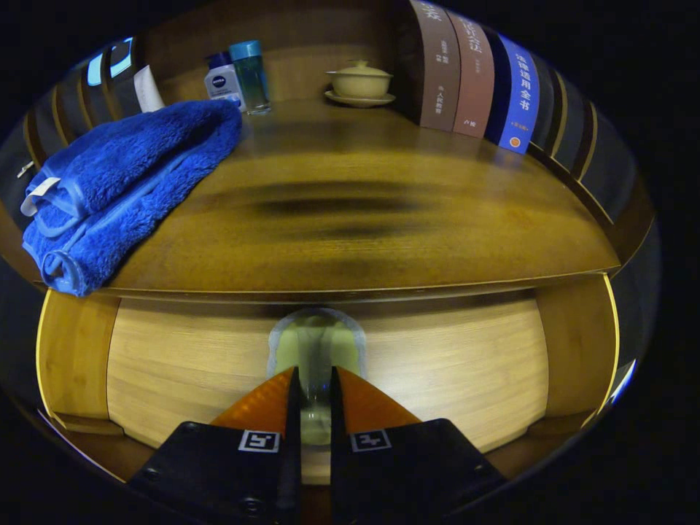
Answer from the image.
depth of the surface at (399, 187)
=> About 0.130 meters from the camera.
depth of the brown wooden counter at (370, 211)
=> About 0.116 meters from the camera.
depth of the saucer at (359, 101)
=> About 0.216 meters from the camera.
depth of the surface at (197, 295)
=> About 0.085 meters from the camera.
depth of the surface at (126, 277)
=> About 0.084 meters from the camera.
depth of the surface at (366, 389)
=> About 0.103 meters from the camera.
